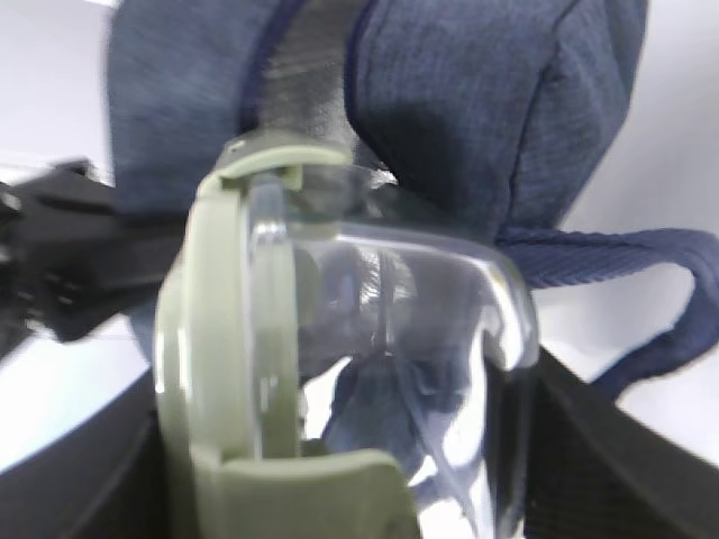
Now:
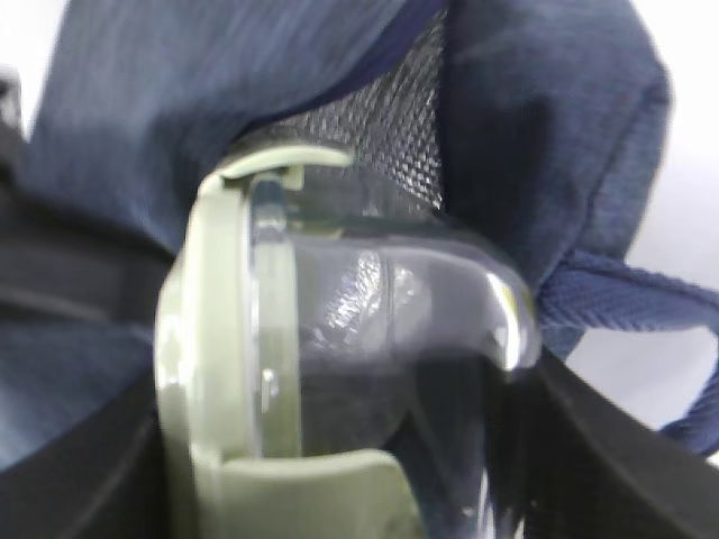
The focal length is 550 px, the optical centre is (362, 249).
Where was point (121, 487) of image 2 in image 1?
on the gripper
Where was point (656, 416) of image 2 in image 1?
[629, 320]
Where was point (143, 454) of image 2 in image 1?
on the gripper
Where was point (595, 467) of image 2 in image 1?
on the gripper
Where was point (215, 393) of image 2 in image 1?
moved
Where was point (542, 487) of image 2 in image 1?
on the gripper
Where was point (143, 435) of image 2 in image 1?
on the gripper
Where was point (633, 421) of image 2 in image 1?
on the gripper
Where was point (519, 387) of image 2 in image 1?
on the gripper
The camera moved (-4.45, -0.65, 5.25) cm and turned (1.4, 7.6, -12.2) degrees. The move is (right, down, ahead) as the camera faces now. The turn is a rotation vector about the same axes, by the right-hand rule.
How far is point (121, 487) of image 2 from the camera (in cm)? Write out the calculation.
Same point in image 1: it moves with the camera, so can't triangulate
Depth ≈ 6.8 cm
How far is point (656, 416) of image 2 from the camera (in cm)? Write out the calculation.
Same point in image 1: (629, 320)
Lens distortion: small
Without the rotation = (629, 320) rotated by (-1.4, -7.6, 12.2) degrees = (524, 375)
Parallax in x = 524 - 656 = -132 px
Pixels from centre = 524 - 362 = 162 px
Depth = (focal length · move right - pixels from centre · move ahead) / parallax = (550 · (-4.45) - 162 · 5.25) / (-132) = (-2447.5 - 850.5) / (-132) = -3298 / (-132) = 25.0 cm
